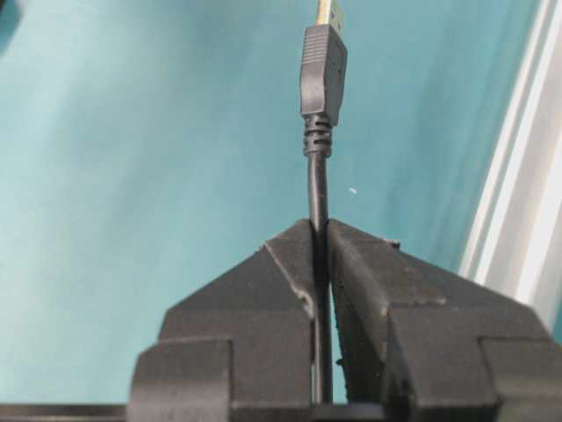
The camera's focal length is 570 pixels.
What's the distance to the point at [439, 354] from the camera position (millimetres)? No need to be exact. Write numbers in words.
Seventy-one millimetres.
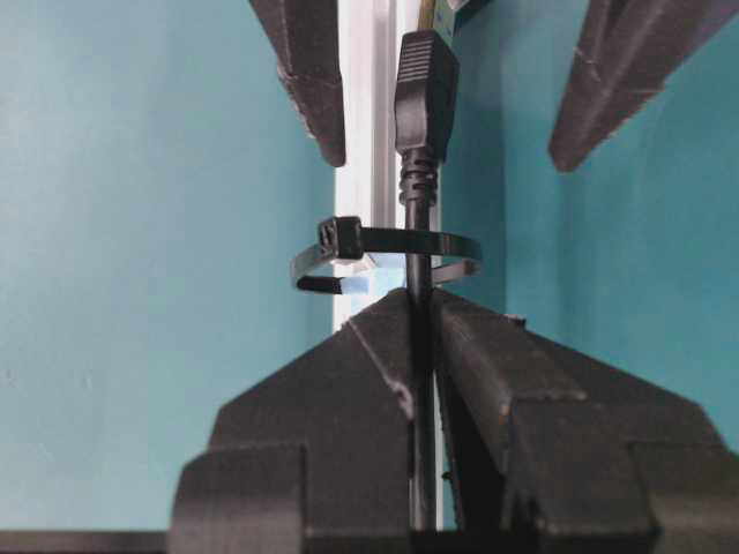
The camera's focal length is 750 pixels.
What's the distance to the point at [211, 216] from the camera position (millimetres)? No need to be exact. Write numbers in words.
Two hundred forty-six millimetres.
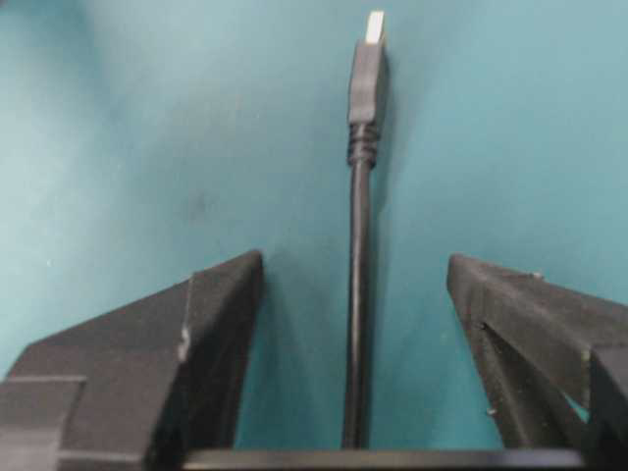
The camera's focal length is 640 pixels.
What's the distance to the point at [283, 304] from the camera position (millimetres)? No need to be exact. Write numbers in words.
One hundred forty-six millimetres.
